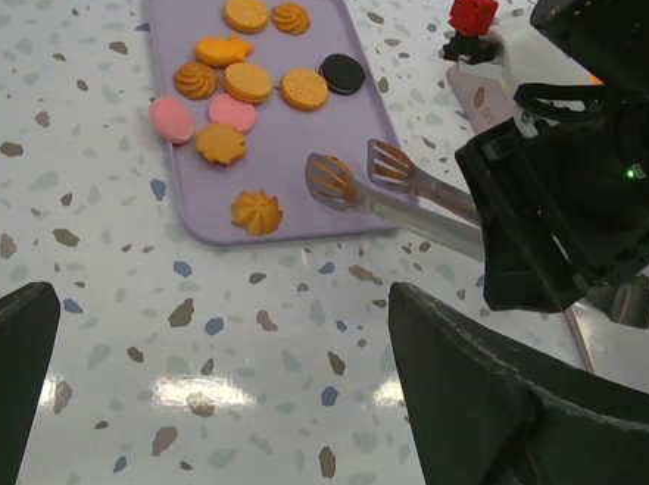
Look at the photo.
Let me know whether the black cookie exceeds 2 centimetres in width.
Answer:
Yes.
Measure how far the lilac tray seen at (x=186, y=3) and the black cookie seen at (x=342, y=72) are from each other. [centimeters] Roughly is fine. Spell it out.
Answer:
Eighteen centimetres.
